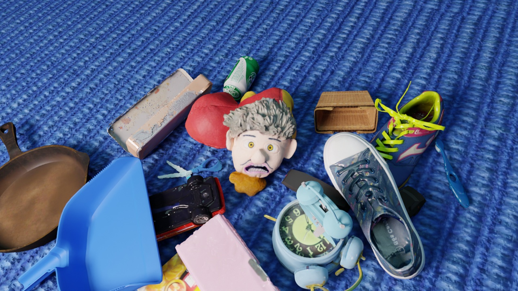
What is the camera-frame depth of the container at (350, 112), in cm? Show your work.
Edge pixels: (314, 112), (377, 112)
True span parallel to the image plane ≈ 12.0 cm
Span in the image = 377 − 314 = 63 px
Focal length ≈ 370 px
Distance from the camera = focal length × true span / span in the image = 370 × 12.0 / 63 = 70.5 cm
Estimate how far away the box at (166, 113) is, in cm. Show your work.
Edge pixels: (122, 148), (202, 74)
True span parallel to the image plane ≈ 22.3 cm
Span in the image = √((202 − 122)² + (148 − 74)²) = 109 px
Distance from the camera = focal length × true span / span in the image = 370 × 22.3 / 109 = 75.7 cm
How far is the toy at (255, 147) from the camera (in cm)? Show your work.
Edge pixels: (255, 101), (255, 194)
True span parallel to the image plane ≈ 15.9 cm
Span in the image = 194 − 101 = 93 px
Distance from the camera = focal length × true span / span in the image = 370 × 15.9 / 93 = 63.3 cm
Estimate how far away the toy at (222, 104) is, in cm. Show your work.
Edge pixels: (195, 140), (285, 90)
True span parallel to the image plane ≈ 20.0 cm
Span in the image = √((285 − 195)² + (140 − 90)²) = 103 px
Distance from the camera = focal length × true span / span in the image = 370 × 20.0 / 103 = 71.8 cm
